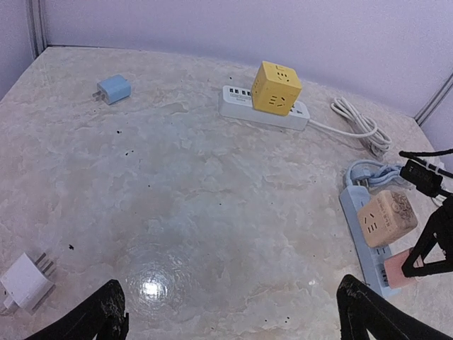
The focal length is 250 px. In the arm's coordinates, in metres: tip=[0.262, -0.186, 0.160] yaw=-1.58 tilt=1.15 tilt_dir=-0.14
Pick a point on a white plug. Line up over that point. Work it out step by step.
White plug: pixel (25, 281)
Where the gripper would land: (186, 320)
Error right in the image: about -0.160 m
Error up in the image: about 0.006 m
Image right, in the arm's axes = (cos(yaw), sin(yaw)) = (cos(-1.58), sin(-1.58)) = (-0.009, -1.000)
Image up, in the arm's axes = (-sin(yaw), cos(yaw)) = (1.000, -0.009)
Move = error right * image right + error up * image up = -0.160 * (-0.009, -1.000) + 0.006 * (1.000, -0.009) = (0.007, 0.160) m
New position = tip + move = (0.262, -0.186) + (0.007, 0.160) = (0.269, -0.026) m
Distance to move = sqrt(0.007^2 + 0.160^2) = 0.160 m
Lined up already (within 0.02 m)? 0.160 >= 0.02, so no
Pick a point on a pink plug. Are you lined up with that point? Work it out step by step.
Pink plug: pixel (398, 268)
Where the gripper would land: (186, 320)
Error right in the image: about 0.236 m
Error up in the image: about 0.033 m
Image right, in the arm's axes = (cos(yaw), sin(yaw)) = (cos(-1.58), sin(-1.58)) = (-0.009, -1.000)
Image up, in the arm's axes = (-sin(yaw), cos(yaw)) = (1.000, -0.009)
Move = error right * image right + error up * image up = 0.236 * (-0.009, -1.000) + 0.033 * (1.000, -0.009) = (0.031, -0.236) m
New position = tip + move = (0.262, -0.186) + (0.031, -0.236) = (0.293, -0.422) m
Distance to move = sqrt(0.031^2 + (-0.236)^2) = 0.238 m
Lined up (within 0.02 m)? 0.238 >= 0.02, so no
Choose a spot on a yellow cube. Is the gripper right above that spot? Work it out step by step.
Yellow cube: pixel (276, 88)
Where the gripper would land: (186, 320)
Error right in the image: about 0.097 m
Error up in the image: about 0.294 m
Image right, in the arm's axes = (cos(yaw), sin(yaw)) = (cos(-1.58), sin(-1.58)) = (-0.009, -1.000)
Image up, in the arm's axes = (-sin(yaw), cos(yaw)) = (1.000, -0.009)
Move = error right * image right + error up * image up = 0.097 * (-0.009, -1.000) + 0.294 * (1.000, -0.009) = (0.293, -0.100) m
New position = tip + move = (0.262, -0.186) + (0.293, -0.100) = (0.555, -0.286) m
Distance to move = sqrt(0.293^2 + (-0.100)^2) = 0.310 m
Lined up (within 0.02 m)? 0.310 >= 0.02, so no
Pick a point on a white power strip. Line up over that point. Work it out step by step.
White power strip: pixel (244, 110)
Where the gripper would land: (186, 320)
Error right in the image: about 0.067 m
Error up in the image: about 0.304 m
Image right, in the arm's axes = (cos(yaw), sin(yaw)) = (cos(-1.58), sin(-1.58)) = (-0.009, -1.000)
Image up, in the arm's axes = (-sin(yaw), cos(yaw)) = (1.000, -0.009)
Move = error right * image right + error up * image up = 0.067 * (-0.009, -1.000) + 0.304 * (1.000, -0.009) = (0.303, -0.070) m
New position = tip + move = (0.262, -0.186) + (0.303, -0.070) = (0.565, -0.256) m
Distance to move = sqrt(0.303^2 + (-0.070)^2) = 0.311 m
Lined up already (within 0.02 m)? 0.311 >= 0.02, so no
